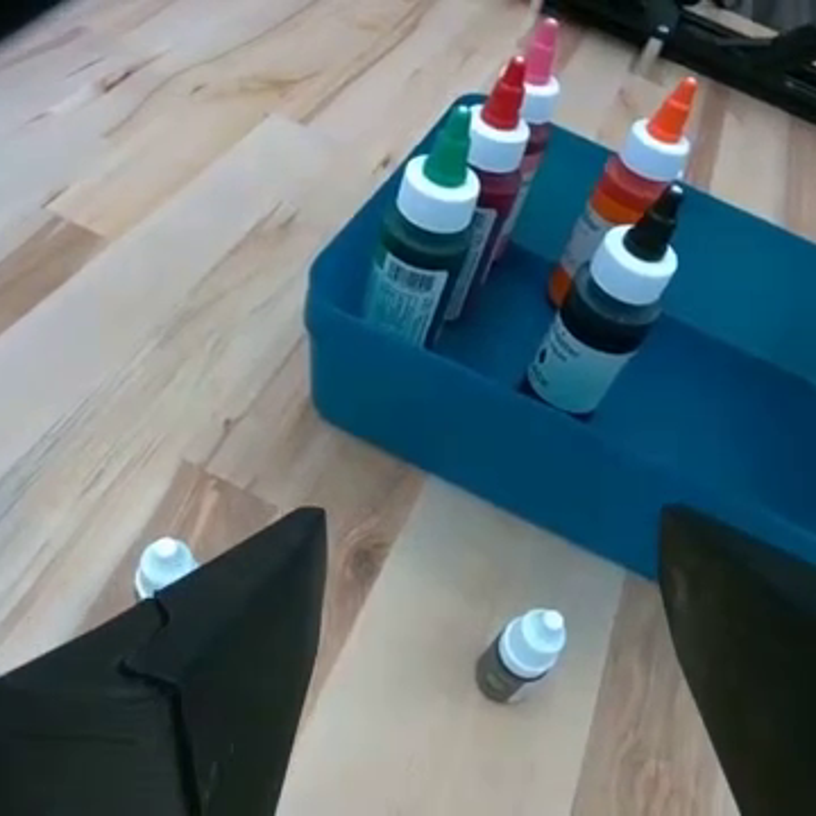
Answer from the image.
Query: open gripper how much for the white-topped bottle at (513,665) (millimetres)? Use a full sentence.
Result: A grasp on the white-topped bottle at (513,665) requires a jaw opening of about 19 millimetres.
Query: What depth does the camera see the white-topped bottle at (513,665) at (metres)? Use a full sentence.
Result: The distance from the camera to the white-topped bottle at (513,665) is 0.233 metres.
